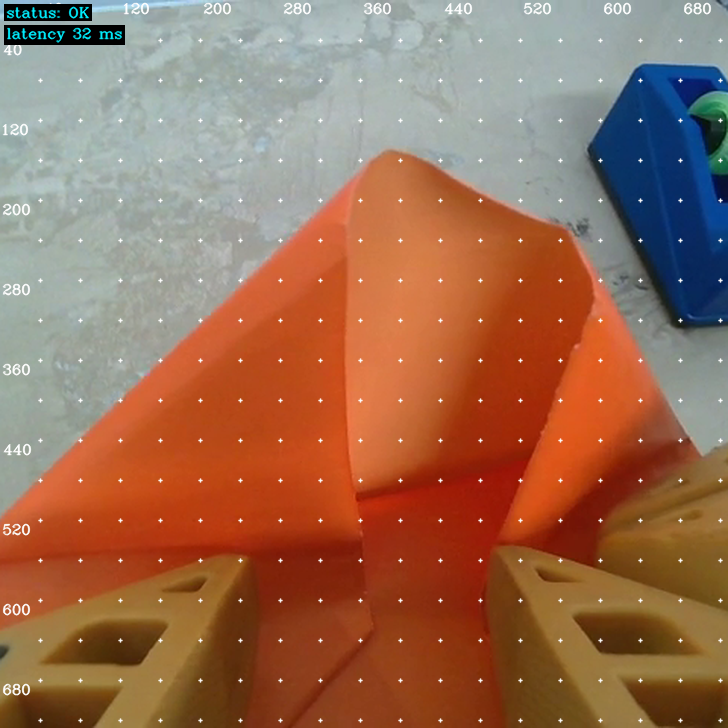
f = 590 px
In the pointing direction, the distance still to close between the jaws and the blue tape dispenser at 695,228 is 9.9 inches.
